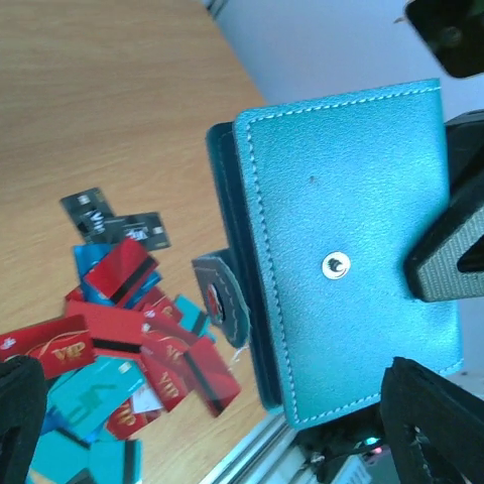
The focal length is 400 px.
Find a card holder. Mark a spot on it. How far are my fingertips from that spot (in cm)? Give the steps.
Where the fingertips would meet: at (213, 378), depth ≈ 9.5 cm
Card holder: at (333, 184), depth ≈ 12.3 cm
Ahead = object depth − fingertip depth = 12.3 − 9.5 = 2.8 cm
Right of the fingertips ≈ 3.8 cm
Down from the fingertips ≈ -5.1 cm
Straight-line distance = √(ahead² + right² + down²) = √(2.8² + 3.8² + (-5.1)²) = 6.9 cm
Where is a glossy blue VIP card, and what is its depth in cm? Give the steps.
Position in the image: (100, 387)
Edges: (81, 369), (113, 411)
Span in pixels = √((113 − 81)² + (411 − 369)²) = 53 px
Actual span ≈ 5.4 cm
Depth = focal length × actual span / span in pixels = 400 × 5.4 / 53 = 40.8 cm
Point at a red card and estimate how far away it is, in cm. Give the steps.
Position in the image: (59, 342)
Edges: (37, 323), (52, 376)
Span in pixels = √((52 − 37)² + (376 − 323)²) = 55 px
Actual span ≈ 5.5 cm
Depth = focal length × actual span / span in pixels = 400 × 5.5 / 55 = 40.0 cm
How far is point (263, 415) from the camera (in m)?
0.500
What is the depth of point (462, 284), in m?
0.133
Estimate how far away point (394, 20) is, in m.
0.624
